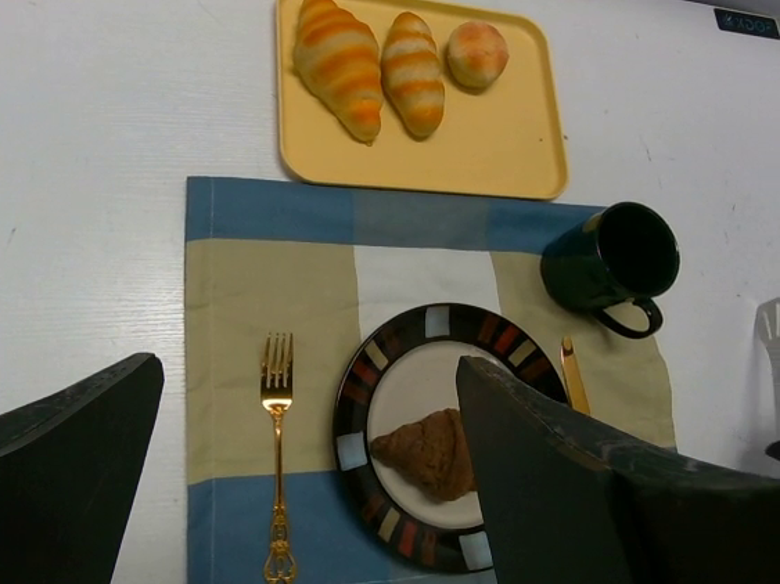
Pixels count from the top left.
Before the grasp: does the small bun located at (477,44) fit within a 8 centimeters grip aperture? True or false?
true

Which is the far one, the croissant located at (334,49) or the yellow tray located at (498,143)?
Measured from the camera, the farther of the croissant located at (334,49) and the yellow tray located at (498,143) is the yellow tray.

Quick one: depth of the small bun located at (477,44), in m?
The small bun located at (477,44) sits 0.543 meters from the camera.

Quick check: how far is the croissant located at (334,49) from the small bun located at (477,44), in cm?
A straight line from the croissant located at (334,49) to the small bun located at (477,44) would be 15.8 centimeters long.

